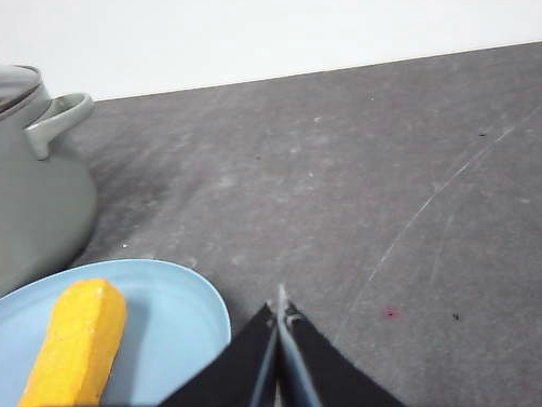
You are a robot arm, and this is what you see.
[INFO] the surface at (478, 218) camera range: 36.2 centimetres
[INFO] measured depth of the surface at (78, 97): 39.4 centimetres
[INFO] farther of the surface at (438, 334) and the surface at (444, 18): The surface at (444, 18)
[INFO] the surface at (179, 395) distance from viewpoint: 8.2 centimetres
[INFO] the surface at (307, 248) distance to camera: 37.1 centimetres
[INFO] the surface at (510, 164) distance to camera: 42.0 centimetres
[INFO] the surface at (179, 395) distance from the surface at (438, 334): 22.8 centimetres
